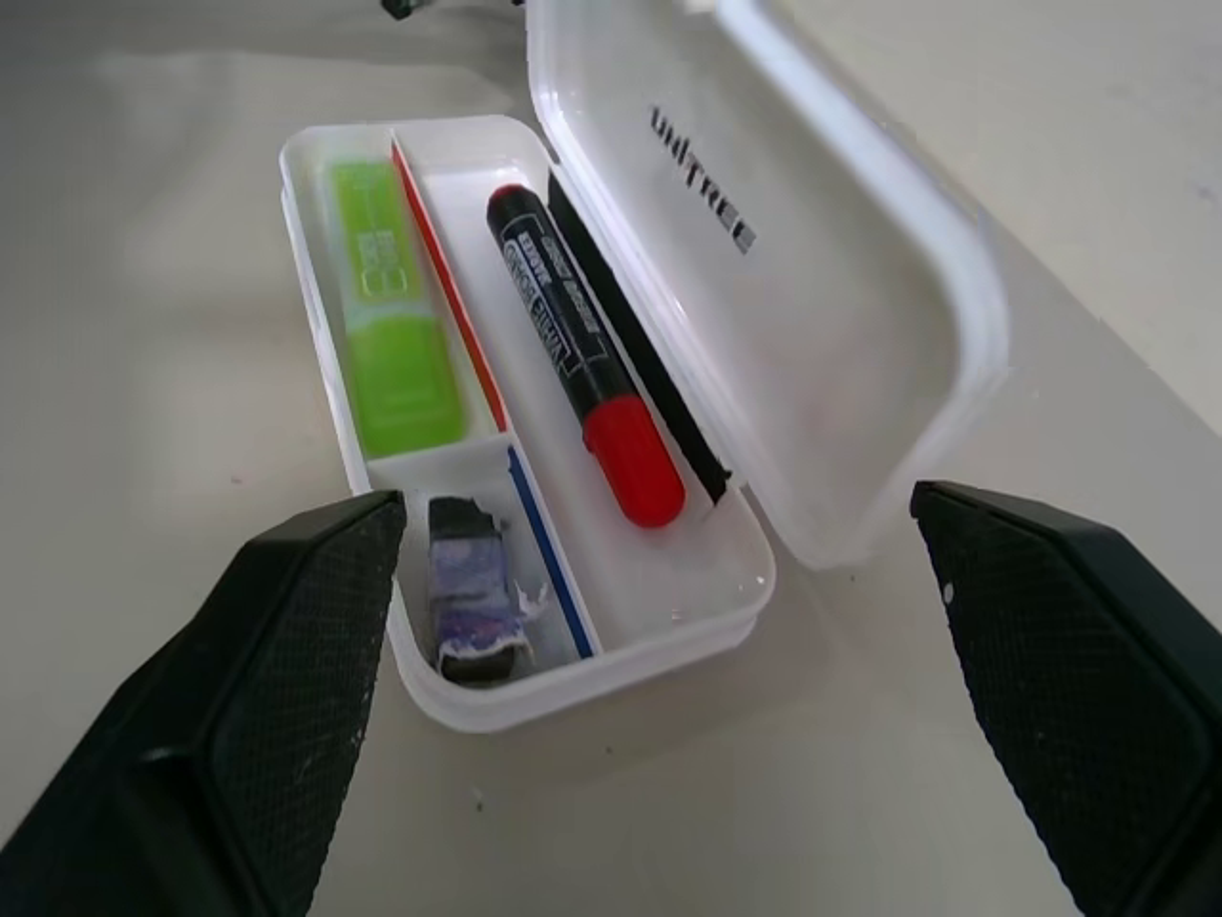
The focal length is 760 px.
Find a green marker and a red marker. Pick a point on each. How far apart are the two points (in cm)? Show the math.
Green marker: pixel (401, 377), depth ≈ 19.4 cm
Red marker: pixel (625, 444), depth ≈ 19.0 cm
Difference across the image ≈ 6.0 cm
Depth difference = 19.4 - 19.0 = 0.4 cm
Total distance = sqrt(difference across the image^2 + depth difference^2) = sqrt(6.0^2 + 0.4^2) = 6.0 cm
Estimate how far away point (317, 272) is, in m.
0.228
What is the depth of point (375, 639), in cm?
9.0
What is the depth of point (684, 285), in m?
0.219
